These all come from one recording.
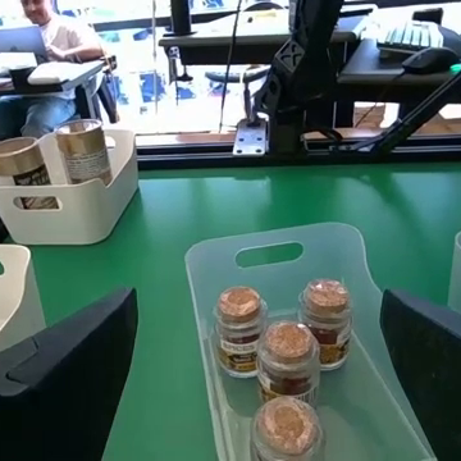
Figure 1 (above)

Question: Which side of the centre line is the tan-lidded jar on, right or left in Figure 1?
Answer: left

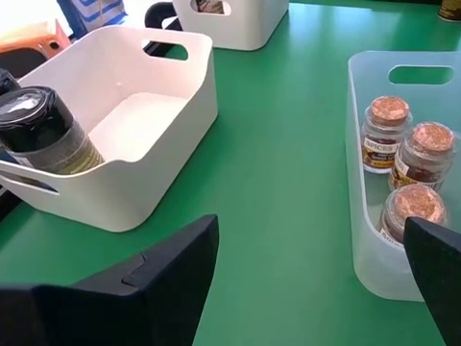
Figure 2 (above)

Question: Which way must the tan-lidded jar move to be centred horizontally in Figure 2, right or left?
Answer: left

